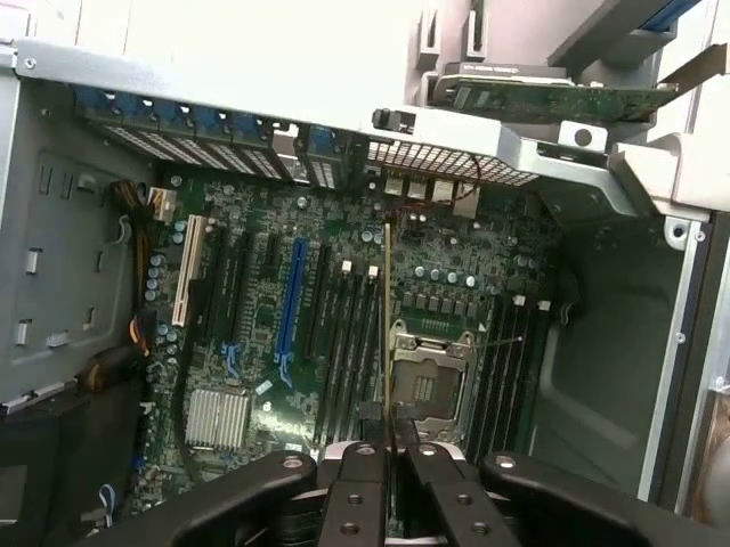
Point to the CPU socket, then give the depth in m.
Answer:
(431,382), 0.361 m

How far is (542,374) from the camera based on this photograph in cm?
36.5

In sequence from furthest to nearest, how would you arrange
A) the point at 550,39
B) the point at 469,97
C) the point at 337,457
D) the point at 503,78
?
the point at 550,39
the point at 469,97
the point at 503,78
the point at 337,457

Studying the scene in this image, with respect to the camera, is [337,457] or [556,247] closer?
[337,457]

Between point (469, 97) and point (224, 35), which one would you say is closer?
point (469, 97)

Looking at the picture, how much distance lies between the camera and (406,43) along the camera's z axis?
36.7 centimetres

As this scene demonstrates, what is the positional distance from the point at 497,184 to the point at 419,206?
64 mm

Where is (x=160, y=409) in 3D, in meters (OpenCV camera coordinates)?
(-0.164, 0.105, 0.359)

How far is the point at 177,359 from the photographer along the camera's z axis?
0.36m

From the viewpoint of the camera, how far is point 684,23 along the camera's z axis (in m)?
0.38

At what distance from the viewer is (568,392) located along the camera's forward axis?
324 mm

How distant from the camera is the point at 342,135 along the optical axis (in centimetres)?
24.6

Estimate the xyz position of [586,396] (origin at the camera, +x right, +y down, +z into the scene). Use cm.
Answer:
(15.0, 7.9, 30.0)

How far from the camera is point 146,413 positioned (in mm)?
353

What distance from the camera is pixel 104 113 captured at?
24.5cm

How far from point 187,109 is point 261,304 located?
16.5cm

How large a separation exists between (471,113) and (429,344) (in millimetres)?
181

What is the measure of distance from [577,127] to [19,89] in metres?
0.27
